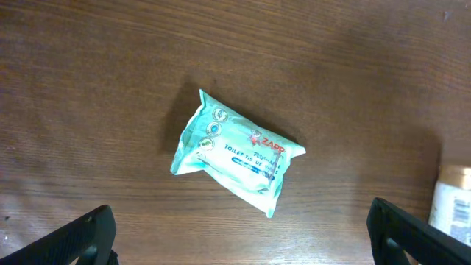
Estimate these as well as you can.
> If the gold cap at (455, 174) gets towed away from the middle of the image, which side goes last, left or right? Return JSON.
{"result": "left"}
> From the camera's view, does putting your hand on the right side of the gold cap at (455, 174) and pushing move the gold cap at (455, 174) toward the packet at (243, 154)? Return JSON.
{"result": "yes"}
